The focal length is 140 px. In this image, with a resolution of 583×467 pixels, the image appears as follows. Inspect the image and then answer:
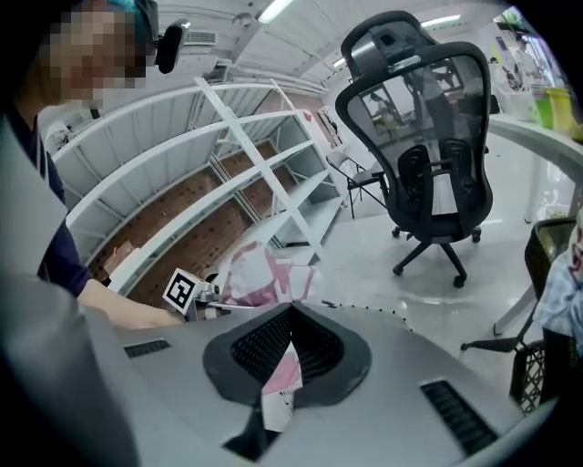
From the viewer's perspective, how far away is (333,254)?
1274 mm

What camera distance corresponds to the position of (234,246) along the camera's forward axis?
1.178 metres

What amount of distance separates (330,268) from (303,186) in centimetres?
99.3

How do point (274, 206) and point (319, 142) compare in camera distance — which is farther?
point (319, 142)

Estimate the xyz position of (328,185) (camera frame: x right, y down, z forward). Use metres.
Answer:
(0.501, -0.700, 1.842)

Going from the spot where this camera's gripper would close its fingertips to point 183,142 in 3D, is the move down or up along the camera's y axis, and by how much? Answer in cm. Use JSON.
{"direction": "up", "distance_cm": 60.0}

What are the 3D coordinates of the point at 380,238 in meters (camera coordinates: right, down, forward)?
(0.757, 0.026, 1.076)

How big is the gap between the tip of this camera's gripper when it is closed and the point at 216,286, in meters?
0.232

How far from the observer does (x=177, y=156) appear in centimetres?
71.6

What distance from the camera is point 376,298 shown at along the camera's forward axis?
28.40 inches

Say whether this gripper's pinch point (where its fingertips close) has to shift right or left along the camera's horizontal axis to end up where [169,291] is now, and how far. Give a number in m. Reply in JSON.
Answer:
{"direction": "left", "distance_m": 0.217}

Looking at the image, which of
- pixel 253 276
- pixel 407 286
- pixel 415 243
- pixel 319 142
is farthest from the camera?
pixel 319 142

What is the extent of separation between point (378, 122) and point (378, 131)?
1.30 inches

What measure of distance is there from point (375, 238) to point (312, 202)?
123.9 cm

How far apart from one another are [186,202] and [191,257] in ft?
1.703

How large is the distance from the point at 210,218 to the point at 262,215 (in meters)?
0.581

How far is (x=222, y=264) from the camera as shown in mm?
959

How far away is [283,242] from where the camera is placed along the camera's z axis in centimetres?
170.1

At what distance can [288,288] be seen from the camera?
0.840 feet

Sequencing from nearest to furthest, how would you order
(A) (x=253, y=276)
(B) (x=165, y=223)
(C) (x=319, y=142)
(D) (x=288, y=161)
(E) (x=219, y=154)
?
(A) (x=253, y=276) → (B) (x=165, y=223) → (E) (x=219, y=154) → (C) (x=319, y=142) → (D) (x=288, y=161)

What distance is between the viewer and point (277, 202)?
1.177 metres

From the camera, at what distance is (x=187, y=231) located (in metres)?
1.025

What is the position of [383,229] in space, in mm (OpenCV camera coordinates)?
(829, -56, 1135)

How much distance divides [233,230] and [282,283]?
1.320 meters

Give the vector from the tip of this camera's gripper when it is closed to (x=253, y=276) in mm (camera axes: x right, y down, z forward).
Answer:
(-64, 22, 133)

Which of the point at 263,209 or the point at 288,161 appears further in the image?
the point at 288,161

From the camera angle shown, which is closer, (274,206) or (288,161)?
(274,206)
